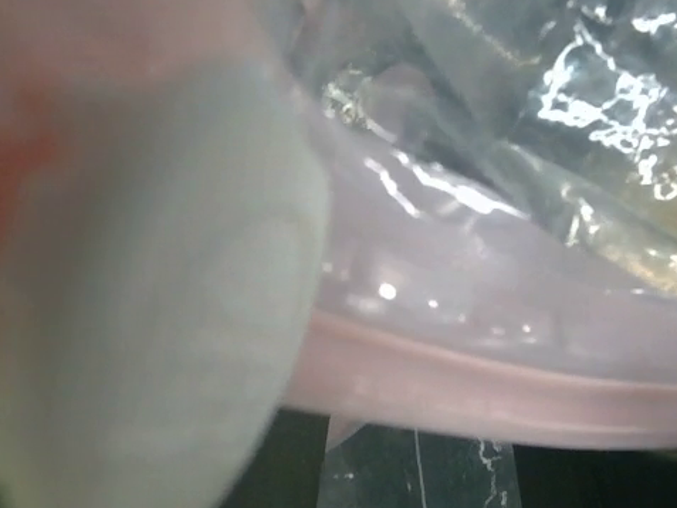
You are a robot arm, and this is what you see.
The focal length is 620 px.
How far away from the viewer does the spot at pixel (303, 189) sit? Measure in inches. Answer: Around 6.6 in.
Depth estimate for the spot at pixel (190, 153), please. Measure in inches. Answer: Roughly 5.8 in from the viewpoint.
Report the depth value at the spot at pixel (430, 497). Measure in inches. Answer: The depth is 9.4 in.
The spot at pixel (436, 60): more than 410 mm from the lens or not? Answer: No
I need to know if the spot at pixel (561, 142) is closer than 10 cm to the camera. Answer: No
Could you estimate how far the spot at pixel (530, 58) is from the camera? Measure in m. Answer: That's 0.213 m.
